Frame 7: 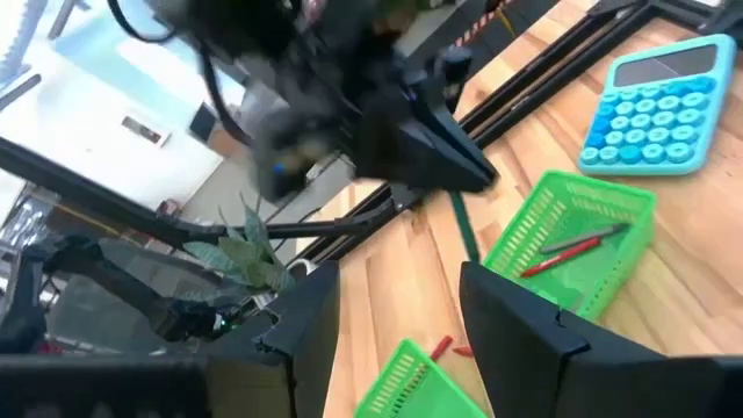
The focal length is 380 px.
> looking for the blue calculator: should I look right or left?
right
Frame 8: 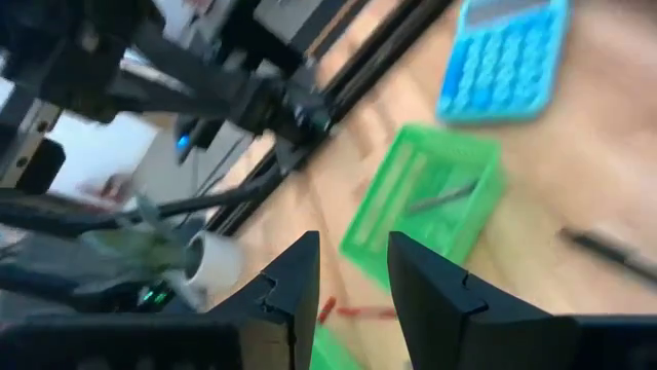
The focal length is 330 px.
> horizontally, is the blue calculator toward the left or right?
right
